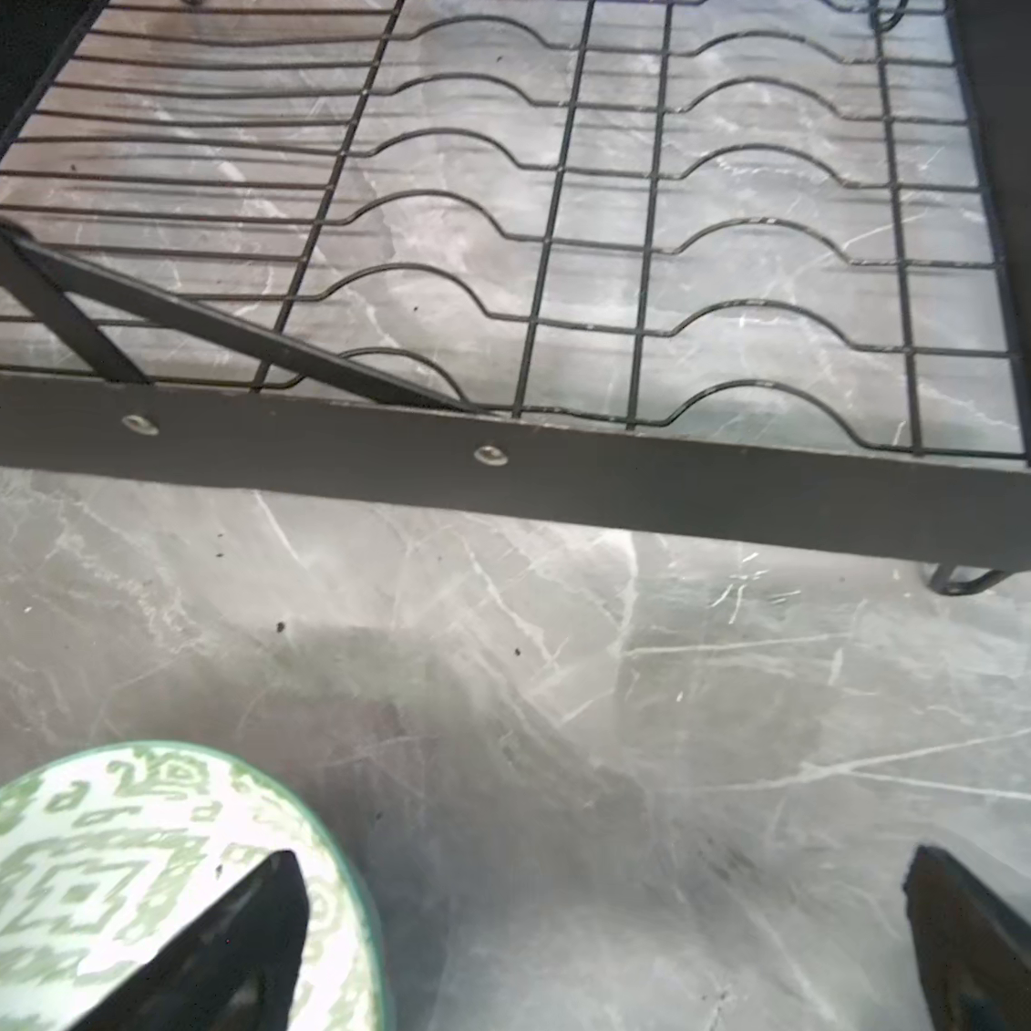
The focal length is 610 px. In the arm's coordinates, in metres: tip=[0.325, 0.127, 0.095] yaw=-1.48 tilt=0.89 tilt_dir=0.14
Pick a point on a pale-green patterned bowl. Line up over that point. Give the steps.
Pale-green patterned bowl: at (82, 863)
Where the gripper would land: (616, 854)
Gap right in the image ≈ -0.132 m
Gap up in the image ≈ 0.000 m
Image right, in the arm's axes = (cos(yaw), sin(yaw)) = (cos(-1.48), sin(-1.48)) = (0.091, -0.996)
Image up, in the arm's axes = (-sin(yaw), cos(yaw)) = (0.996, 0.091)
Move = gap right × image right + gap up × image up = -0.132 × (0.091, -0.996) + 0.000 × (0.996, 0.091) = (-0.012, 0.131) m
New position = tip + move = (0.325, 0.127) + (-0.012, 0.131) = (0.313, 0.258) m
Length of the move = √((-0.012)² + 0.131²) = 0.132 m
Lined up before moving (within 0.02 m)? 0.132 ≥ 0.02, so no
